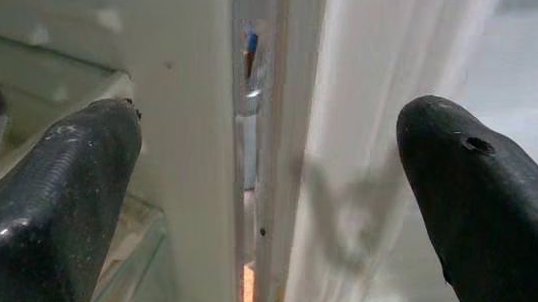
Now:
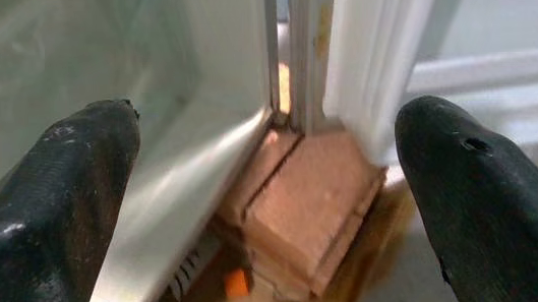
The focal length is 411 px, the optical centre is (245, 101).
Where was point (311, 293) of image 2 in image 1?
out of view
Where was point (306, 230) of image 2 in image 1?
out of view
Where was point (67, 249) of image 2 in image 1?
on the gripper
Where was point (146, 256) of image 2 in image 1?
out of view
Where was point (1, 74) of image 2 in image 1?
out of view
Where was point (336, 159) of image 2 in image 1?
out of view
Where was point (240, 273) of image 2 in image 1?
out of view
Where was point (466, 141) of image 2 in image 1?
on the gripper
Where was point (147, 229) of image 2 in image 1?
out of view
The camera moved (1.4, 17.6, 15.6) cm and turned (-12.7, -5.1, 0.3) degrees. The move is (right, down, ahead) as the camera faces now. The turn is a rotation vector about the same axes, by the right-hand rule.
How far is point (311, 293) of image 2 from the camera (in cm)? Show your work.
Match in image 1: out of view, so can't triangulate
Depth ≈ 52.8 cm
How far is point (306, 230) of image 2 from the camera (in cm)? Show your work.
Match in image 1: out of view, so can't triangulate
Depth ≈ 43.1 cm
